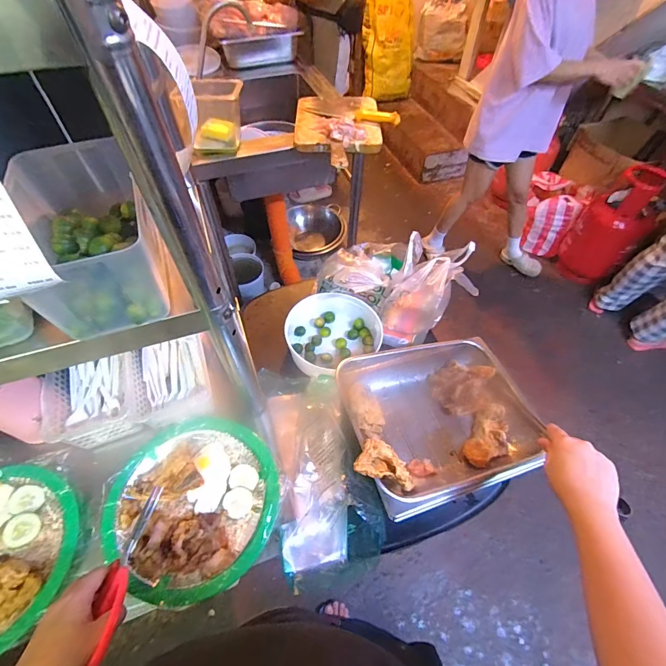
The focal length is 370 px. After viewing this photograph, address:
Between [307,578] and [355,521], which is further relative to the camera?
[307,578]

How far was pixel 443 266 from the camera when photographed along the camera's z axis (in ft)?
2.448

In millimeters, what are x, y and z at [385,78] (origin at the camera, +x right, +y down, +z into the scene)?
(347, -1693, 2436)

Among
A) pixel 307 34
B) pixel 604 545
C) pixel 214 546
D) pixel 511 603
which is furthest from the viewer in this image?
pixel 307 34

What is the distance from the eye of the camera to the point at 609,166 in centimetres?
175.0

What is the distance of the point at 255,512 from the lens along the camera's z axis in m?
0.554

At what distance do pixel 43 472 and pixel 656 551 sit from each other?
2121mm

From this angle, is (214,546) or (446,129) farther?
(446,129)

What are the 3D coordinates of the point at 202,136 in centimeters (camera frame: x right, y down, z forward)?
(-34.8, -52.3, 97.6)

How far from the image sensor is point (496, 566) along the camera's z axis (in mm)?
1201

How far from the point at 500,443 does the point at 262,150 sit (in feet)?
3.194

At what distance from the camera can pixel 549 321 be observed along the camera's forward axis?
1784mm

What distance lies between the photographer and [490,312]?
1.803m

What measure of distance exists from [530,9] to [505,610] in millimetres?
1833

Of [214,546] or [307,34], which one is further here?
[307,34]

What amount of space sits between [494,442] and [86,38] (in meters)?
0.713

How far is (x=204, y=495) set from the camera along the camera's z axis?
1.805 ft

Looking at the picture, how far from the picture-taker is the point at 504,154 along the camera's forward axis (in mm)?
1436

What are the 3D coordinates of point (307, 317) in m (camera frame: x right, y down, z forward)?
(-0.060, -0.036, 0.855)

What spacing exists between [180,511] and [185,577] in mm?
85

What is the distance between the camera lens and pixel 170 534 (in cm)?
50.7

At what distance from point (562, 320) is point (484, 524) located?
1070 millimetres

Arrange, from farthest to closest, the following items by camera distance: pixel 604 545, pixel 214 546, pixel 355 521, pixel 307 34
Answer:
pixel 307 34
pixel 355 521
pixel 214 546
pixel 604 545
